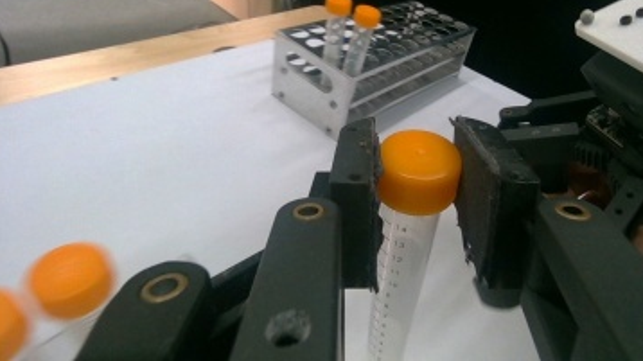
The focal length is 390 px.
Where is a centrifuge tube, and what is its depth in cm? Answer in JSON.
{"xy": [365, 13], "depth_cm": 31.8}
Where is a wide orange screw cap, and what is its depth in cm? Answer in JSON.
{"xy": [15, 316], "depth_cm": 10.6}
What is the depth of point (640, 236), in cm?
17.6
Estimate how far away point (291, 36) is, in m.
0.38
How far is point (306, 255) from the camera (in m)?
0.06
